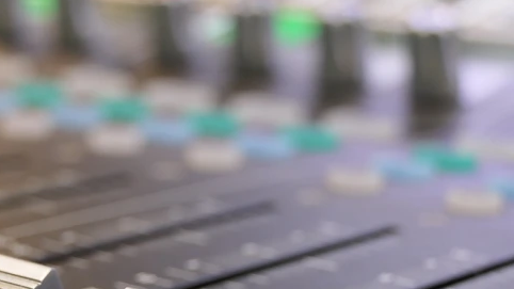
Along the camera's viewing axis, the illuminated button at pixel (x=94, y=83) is 379mm out.
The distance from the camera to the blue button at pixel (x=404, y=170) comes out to 318mm.
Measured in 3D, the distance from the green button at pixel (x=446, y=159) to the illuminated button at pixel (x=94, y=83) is 82mm.
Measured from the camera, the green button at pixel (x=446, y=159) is 321mm away.
